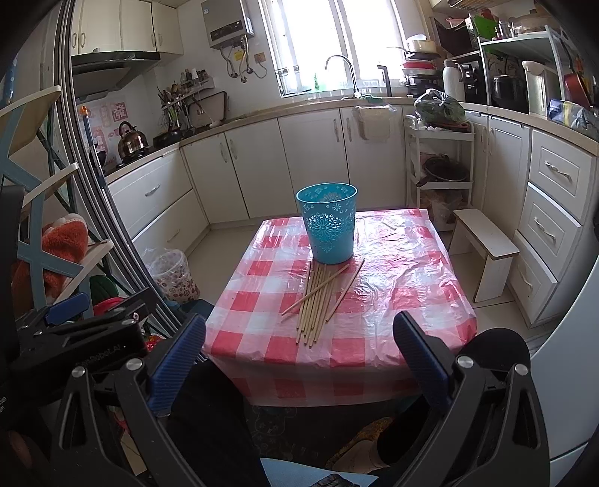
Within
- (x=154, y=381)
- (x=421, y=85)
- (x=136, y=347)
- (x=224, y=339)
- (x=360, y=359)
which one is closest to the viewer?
(x=154, y=381)

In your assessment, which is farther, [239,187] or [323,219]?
[239,187]

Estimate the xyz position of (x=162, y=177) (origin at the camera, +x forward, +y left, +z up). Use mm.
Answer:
(1239, 883, 474)

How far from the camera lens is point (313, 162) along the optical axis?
1.350m

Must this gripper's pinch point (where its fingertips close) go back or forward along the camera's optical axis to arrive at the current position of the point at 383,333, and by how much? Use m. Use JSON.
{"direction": "forward", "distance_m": 0.224}

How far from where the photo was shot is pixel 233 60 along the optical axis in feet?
4.468

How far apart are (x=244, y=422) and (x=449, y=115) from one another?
1.357 meters

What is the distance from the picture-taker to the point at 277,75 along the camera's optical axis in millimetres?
1452

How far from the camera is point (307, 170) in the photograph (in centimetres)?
139.1

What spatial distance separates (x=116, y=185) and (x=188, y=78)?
4.101ft

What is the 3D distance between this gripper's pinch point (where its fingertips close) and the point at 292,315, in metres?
0.317

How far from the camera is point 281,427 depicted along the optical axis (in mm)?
573

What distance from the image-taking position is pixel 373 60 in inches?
51.36

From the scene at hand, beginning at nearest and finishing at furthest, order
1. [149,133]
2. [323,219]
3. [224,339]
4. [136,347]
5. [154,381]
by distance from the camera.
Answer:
[154,381] < [136,347] < [224,339] < [323,219] < [149,133]

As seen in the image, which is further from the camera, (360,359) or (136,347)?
(360,359)

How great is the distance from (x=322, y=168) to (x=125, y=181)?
1.168 meters

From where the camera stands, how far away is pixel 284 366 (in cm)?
35.2

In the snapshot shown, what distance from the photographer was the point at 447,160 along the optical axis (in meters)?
1.050

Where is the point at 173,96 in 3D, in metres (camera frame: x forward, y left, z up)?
(1.476, 1.121, 1.374)

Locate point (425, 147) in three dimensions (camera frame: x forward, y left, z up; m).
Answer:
(1.092, -0.720, 0.592)

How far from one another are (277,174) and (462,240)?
116.5cm

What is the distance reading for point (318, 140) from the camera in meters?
1.260

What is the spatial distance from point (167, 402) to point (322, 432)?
2.286 feet

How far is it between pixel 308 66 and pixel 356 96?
52.8 centimetres

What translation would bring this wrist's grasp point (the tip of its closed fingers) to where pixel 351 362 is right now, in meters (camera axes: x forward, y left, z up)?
(0.197, -0.079, -0.138)

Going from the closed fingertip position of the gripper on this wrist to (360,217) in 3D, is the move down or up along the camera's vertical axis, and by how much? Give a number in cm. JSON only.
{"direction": "up", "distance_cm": 13.7}
